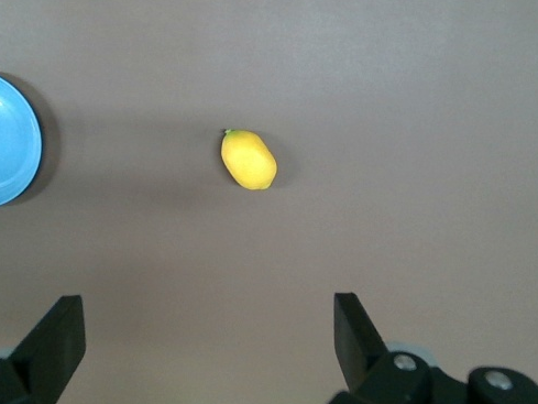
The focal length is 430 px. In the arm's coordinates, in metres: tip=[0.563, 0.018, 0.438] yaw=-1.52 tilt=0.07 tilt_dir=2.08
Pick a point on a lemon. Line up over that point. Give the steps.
Lemon: pixel (249, 160)
Spot straight below the gripper: (246, 146)
Error right in the image ≈ 0.003 m
Error up in the image ≈ -0.016 m
Image right, in the arm's axes = (cos(yaw), sin(yaw)) = (cos(-1.52), sin(-1.52)) = (0.051, -0.999)
Image up, in the arm's axes = (-sin(yaw), cos(yaw)) = (0.999, 0.051)
Move = error right × image right + error up × image up = 0.003 × (0.051, -0.999) + (-0.016) × (0.999, 0.051) = (-0.016, -0.004) m
Goal = tip + move = (0.563, 0.018) + (-0.016, -0.004) = (0.547, 0.014) m
Length of the move = √((-0.016)² + (-0.004)²) = 0.016 m
Lined up before the move (within 0.02 m)? 0.016 < 0.02, so yes
